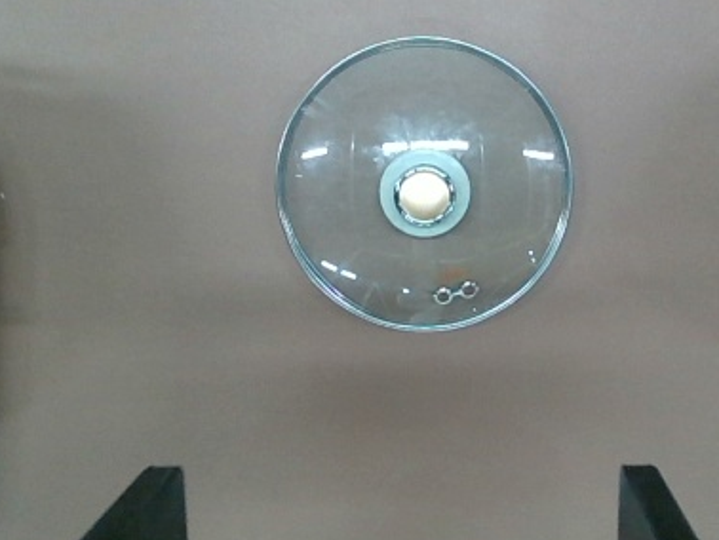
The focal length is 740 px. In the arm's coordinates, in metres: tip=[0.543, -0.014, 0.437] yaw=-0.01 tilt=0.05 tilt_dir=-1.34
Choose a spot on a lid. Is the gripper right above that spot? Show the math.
Lid: pixel (427, 166)
Going straight down, the gripper lands at: (430, 215)
Offset right in the picture ≈ -0.002 m
Offset up in the picture ≈ 0.035 m
Picture right, in the arm's axes = (cos(yaw), sin(yaw)) = (cos(-0.01), sin(-0.01)) = (1.000, -0.010)
Picture up, in the arm's axes = (-sin(yaw), cos(yaw)) = (0.010, 1.000)
Move = offset right * picture right + offset up * picture up = -0.002 * (1.000, -0.010) + 0.035 * (0.010, 1.000) = (-0.002, 0.035) m
Target = tip + move = (0.543, -0.014) + (-0.002, 0.035) = (0.541, 0.021) m
Length of the move = sqrt((-0.002)^2 + 0.035^2) = 0.035 m
Lined up (within 0.02 m)? 0.035 >= 0.02, so no
